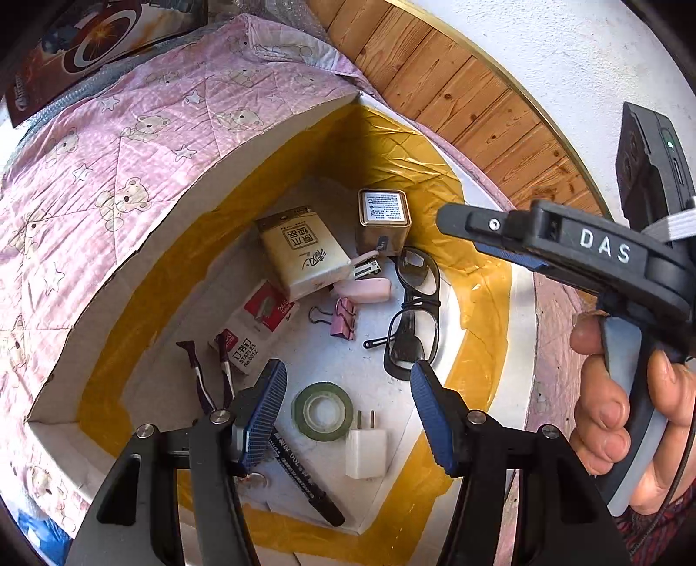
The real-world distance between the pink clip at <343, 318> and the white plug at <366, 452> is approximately 0.111 m.
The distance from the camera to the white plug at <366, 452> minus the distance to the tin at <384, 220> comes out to -0.045 m.
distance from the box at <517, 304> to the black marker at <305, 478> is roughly 0.225 m
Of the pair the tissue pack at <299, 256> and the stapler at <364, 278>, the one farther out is the stapler.
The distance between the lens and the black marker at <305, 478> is 0.162 m.
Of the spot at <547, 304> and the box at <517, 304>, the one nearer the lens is the box at <517, 304>.
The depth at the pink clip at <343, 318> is 0.223 m.
